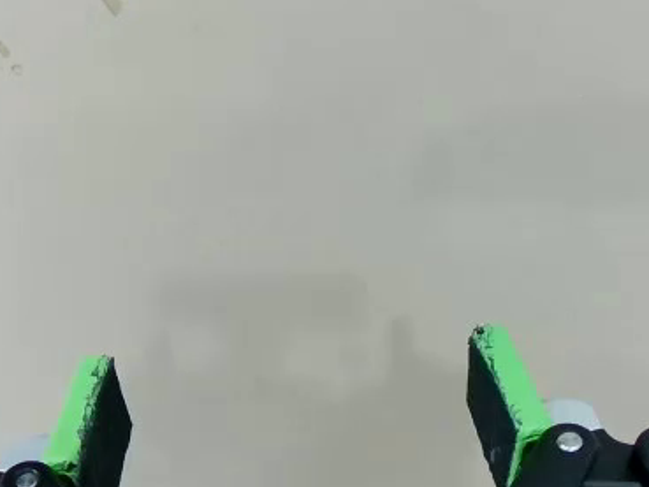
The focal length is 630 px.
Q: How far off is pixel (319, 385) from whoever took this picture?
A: Looks like 0.252 m.
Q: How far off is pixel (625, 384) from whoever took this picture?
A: Looks like 0.237 m.
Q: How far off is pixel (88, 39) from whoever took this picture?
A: Looks like 0.267 m.
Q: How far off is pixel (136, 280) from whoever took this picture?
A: Looks like 0.261 m.
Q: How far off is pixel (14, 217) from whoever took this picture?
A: Looks like 0.269 m.
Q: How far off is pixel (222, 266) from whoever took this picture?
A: Looks like 0.258 m.
